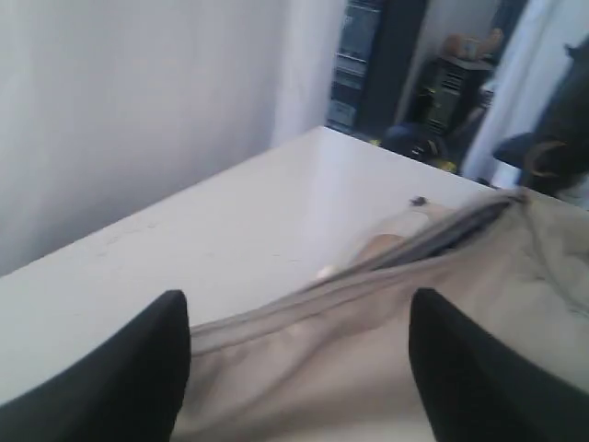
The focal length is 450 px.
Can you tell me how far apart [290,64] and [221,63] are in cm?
19.4

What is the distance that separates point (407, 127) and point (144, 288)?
146.7 cm

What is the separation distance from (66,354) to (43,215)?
0.215 metres

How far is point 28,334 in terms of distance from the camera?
0.427 m

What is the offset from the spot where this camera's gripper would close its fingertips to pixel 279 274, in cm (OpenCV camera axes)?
(-1.8, 5.4, 40.4)

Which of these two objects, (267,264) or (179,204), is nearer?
(267,264)

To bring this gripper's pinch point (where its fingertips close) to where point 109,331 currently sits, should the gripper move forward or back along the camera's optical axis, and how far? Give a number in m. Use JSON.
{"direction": "forward", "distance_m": 0.317}

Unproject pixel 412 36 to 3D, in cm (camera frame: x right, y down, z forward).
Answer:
(54.3, -74.8, 207.5)

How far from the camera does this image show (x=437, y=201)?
2.329 feet

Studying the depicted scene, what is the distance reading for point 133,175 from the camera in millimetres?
649

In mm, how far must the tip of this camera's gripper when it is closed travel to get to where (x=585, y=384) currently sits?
392

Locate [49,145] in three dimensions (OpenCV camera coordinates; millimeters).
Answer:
(-279, -63, 523)

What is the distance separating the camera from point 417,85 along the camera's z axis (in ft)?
7.369

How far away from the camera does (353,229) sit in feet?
2.035

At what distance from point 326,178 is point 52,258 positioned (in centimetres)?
40.9

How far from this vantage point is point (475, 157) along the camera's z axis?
1841mm

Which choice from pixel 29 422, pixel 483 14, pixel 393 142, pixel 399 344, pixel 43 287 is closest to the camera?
pixel 29 422

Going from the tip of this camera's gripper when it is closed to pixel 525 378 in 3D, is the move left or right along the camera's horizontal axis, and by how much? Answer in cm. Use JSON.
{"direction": "right", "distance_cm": 3.7}

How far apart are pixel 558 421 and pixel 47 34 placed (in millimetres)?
539

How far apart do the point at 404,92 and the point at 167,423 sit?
2.267 meters

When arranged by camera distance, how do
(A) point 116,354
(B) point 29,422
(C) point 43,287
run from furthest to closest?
1. (C) point 43,287
2. (A) point 116,354
3. (B) point 29,422

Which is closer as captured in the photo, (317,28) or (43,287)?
(43,287)

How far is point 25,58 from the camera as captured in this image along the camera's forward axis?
464mm

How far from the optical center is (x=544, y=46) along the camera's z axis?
155.3 centimetres

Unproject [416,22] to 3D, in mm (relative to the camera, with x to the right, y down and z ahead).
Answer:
(551, -797, 2044)

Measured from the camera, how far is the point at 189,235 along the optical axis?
576 mm
